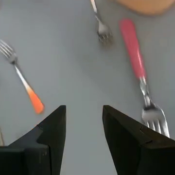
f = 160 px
the orange-handled fork at (19, 75) or the red-pink-handled fork at (135, 63) nearest fingertips	the red-pink-handled fork
